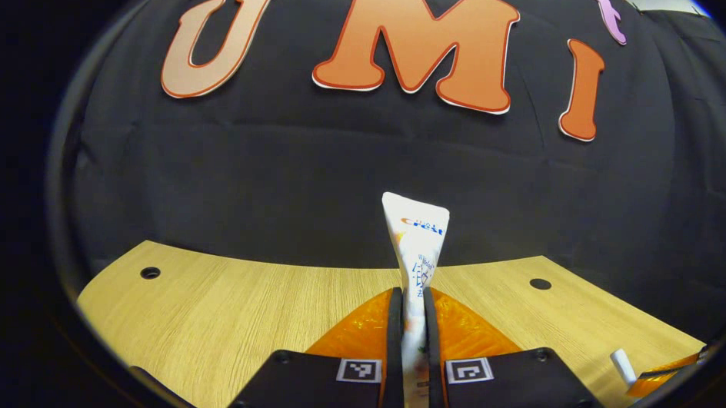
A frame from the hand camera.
The camera is separated from the point at (316, 205) by three hundred forty-six millimetres.
The depth of the point at (557, 243) is four hundred seven millimetres.
From where the picture was taken, the point at (356, 335) is about ninety-six millimetres away.
Looking at the point at (408, 112) and the point at (414, 304), the one further back is the point at (408, 112).
